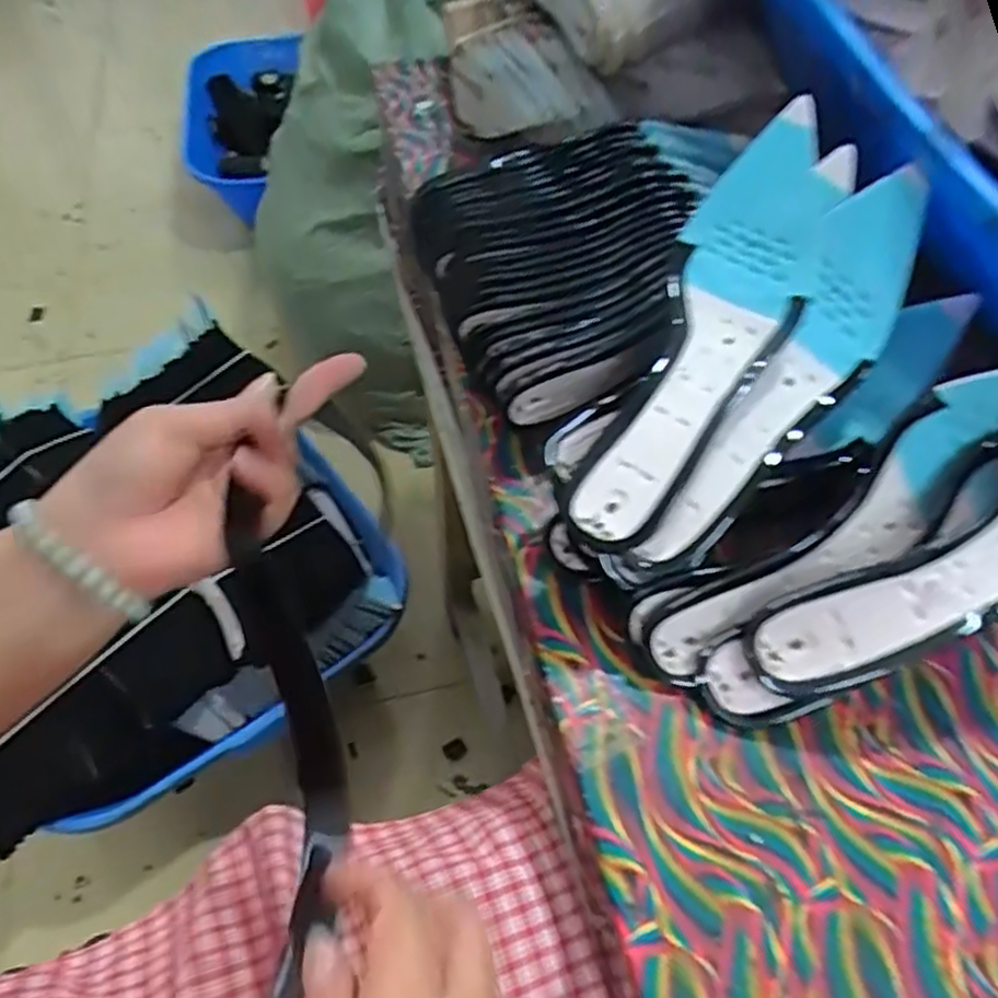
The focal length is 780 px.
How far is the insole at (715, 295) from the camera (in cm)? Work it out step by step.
Edges: (811, 98), (614, 549)
Real size: about 25.5 cm
Size in pixels = sqrt((811 - 614)^2 + (549 - 98)^2) = 492 px
Depth = focal length * real size / size in pixels = 780 * 25.5 / 492 = 40.4 cm
